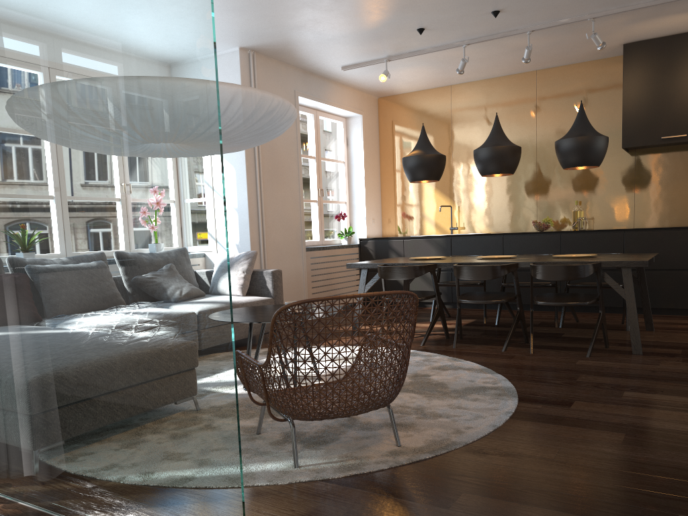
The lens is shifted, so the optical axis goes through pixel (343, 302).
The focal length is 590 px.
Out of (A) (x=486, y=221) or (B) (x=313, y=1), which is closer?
(B) (x=313, y=1)

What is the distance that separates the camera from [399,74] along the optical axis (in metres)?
7.01

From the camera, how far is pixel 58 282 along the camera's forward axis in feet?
6.36

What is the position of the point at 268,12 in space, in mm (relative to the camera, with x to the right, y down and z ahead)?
(-623, -2392, 4896)

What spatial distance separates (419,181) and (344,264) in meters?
2.02

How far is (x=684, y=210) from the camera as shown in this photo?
643 centimetres

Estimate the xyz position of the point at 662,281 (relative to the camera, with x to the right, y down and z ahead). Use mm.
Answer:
(3214, -210, 6002)

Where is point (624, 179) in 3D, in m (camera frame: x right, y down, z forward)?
(3.16, -1.39, 6.70)

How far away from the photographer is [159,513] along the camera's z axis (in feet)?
5.93

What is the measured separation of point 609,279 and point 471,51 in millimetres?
3091

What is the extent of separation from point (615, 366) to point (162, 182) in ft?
11.1

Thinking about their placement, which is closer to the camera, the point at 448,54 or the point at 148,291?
the point at 148,291

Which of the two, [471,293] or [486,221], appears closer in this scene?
[471,293]

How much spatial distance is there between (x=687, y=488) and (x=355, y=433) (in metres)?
1.37

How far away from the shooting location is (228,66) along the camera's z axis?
5.85 metres

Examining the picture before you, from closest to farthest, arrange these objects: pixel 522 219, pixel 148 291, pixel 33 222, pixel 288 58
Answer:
1. pixel 148 291
2. pixel 33 222
3. pixel 288 58
4. pixel 522 219

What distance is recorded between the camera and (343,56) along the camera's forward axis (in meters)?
6.18

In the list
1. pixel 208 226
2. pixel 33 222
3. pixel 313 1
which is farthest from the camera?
pixel 313 1

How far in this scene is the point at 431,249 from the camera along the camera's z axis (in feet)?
23.8

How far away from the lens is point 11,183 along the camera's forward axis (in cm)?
201

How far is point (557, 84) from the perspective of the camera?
22.8 feet

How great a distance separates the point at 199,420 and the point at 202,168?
69cm

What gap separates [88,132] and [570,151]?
13.1 ft
